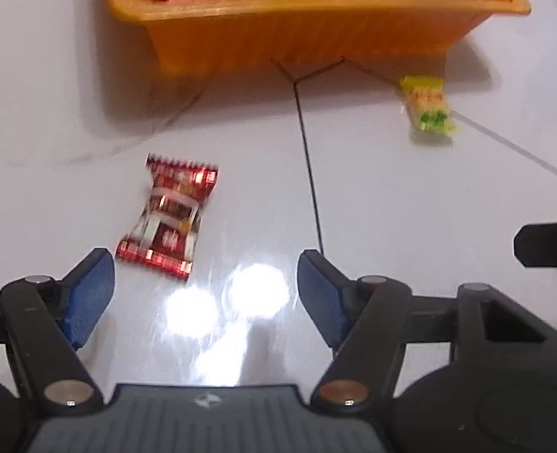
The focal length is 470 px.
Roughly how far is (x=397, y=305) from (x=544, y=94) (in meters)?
0.33

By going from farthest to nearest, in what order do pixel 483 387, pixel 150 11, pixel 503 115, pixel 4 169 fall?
pixel 503 115
pixel 4 169
pixel 150 11
pixel 483 387

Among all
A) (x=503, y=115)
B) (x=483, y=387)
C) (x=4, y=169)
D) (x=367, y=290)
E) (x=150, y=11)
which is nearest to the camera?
(x=483, y=387)

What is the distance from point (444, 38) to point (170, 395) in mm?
314

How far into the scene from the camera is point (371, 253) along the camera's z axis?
0.790 ft

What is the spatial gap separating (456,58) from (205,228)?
0.776 feet

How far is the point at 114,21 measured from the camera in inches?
10.74

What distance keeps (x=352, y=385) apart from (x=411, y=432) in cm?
1.4

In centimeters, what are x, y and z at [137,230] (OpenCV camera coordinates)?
(-6.3, 0.3, 20.6)

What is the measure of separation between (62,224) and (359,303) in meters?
0.16

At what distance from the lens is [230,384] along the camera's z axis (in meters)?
0.20

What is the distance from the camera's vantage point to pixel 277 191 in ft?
0.80

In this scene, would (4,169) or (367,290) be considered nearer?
(367,290)

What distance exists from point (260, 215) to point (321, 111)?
0.08 metres

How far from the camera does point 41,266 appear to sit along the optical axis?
200 millimetres

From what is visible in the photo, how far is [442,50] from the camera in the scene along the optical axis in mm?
324

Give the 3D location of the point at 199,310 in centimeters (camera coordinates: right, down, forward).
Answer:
(-3.5, 3.9, 21.0)

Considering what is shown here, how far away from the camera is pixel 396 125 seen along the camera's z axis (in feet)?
0.93

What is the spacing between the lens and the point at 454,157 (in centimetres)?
28.2

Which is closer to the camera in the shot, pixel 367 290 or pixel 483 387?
pixel 483 387

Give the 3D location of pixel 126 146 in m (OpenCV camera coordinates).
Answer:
(-0.080, -0.041, 0.236)

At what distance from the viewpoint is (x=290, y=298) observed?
222 mm

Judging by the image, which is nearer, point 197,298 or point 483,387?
point 483,387
